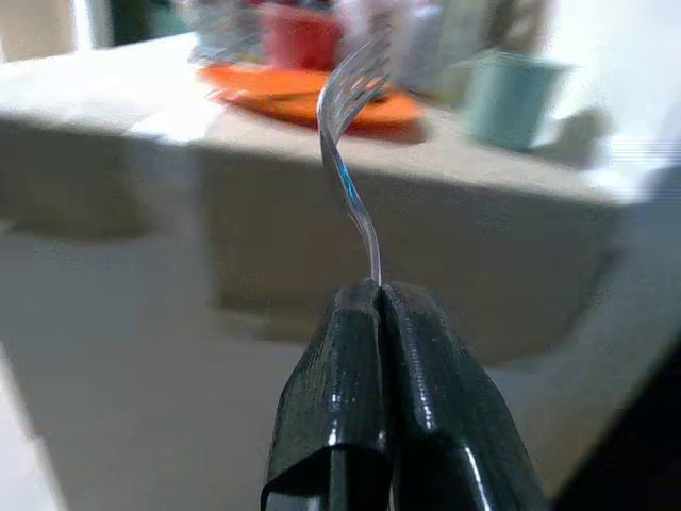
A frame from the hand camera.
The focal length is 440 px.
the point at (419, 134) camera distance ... 37.7 centimeters
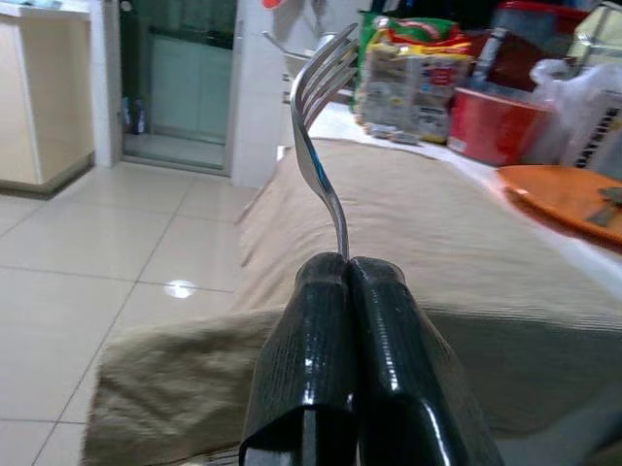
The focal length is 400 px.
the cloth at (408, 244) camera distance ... 25.1 centimeters
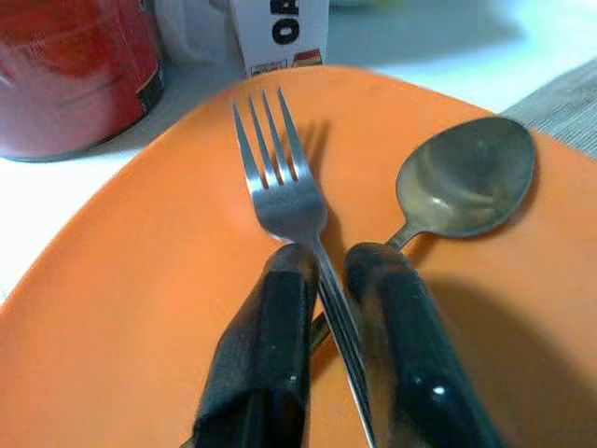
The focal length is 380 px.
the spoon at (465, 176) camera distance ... 13.2 centimeters
